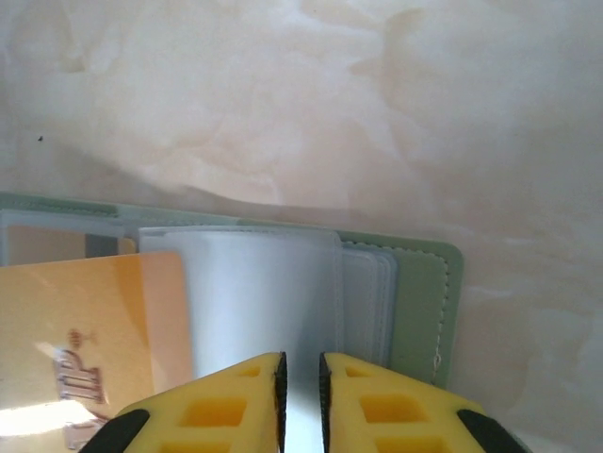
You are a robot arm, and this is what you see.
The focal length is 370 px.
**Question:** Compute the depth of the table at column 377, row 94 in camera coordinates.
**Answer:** 8.9 centimeters

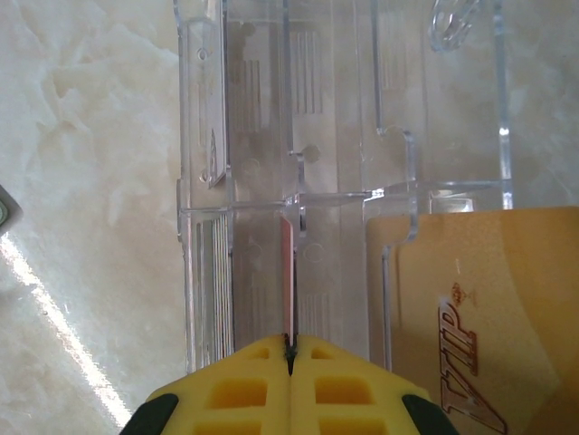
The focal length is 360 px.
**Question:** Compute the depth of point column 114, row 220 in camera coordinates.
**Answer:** 17.7 centimeters

